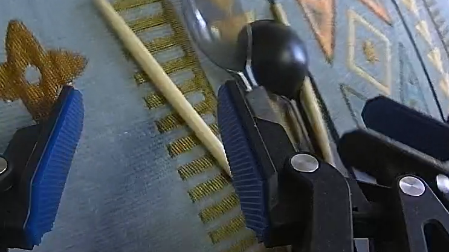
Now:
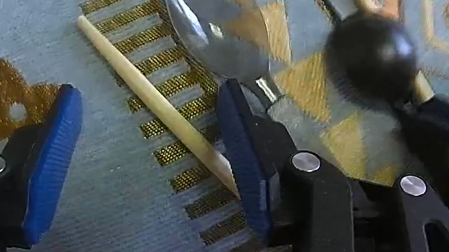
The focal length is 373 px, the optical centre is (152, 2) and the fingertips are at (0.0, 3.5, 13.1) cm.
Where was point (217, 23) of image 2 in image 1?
[215, 24]
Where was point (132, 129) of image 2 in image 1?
[137, 99]
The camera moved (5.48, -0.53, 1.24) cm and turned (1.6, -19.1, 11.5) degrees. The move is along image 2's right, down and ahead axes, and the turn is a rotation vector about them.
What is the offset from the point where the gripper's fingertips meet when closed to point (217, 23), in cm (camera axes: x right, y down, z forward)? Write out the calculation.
In image 1: (215, 24)
Lens distortion: small
With the camera's turn undone = (215, 24) rotated by (-1.6, 19.1, -11.5) degrees = (360, 10)
Shift in x = 360 - 217 = 143 px
Pixels from centre = 360 - 152 = 208 px
Depth = (focal length × move right - pixels from centre × move ahead) / shift = (373 × 5.48 - 208 × 1.24) / 143 = (2044.04 - 257.92) / 143 = 1786.12 / 143 = 12.5 cm
Right of the camera = (x - centre x) × depth / focal length = (217 - 152) × 12.5 / 373 = 2.2 cm
Down from the camera = (y - centre y) × depth / focal length = (23 - 2) × 12.5 / 373 = 0.7 cm
From the fingertips = (right, down, depth) - fingertips = (2.2, 0.7, 12.5) - (0.0, 3.5, 13.1) = (2.2, -2.8, -0.6) cm
Between the fingers? no
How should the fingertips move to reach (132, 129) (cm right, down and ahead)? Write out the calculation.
In image 1: (137, 99)
Lens distortion: small
With the camera's turn undone = (137, 99) rotated by (-1.6, 19.1, -11.5) degrees = (287, 104)
Shift in x = 287 - 132 = 155 px
Pixels from centre = 287 - 152 = 135 px
Depth = (focal length × move right - pixels from centre × move ahead) / shift = (373 × 5.48 - 135 × 1.24) / 155 = (2044.04 - 167.4) / 155 = 1876.64 / 155 = 12.1 cm
Right of the camera ≈ -0.7 cm
Down from the camera ≈ 4.3 cm
From the fingertips = (right, down, depth) - fingertips = (-0.7, 4.3, 12.1) - (0.0, 3.5, 13.1) = (-0.7, 0.8, -1.0) cm
Between the fingers? yes
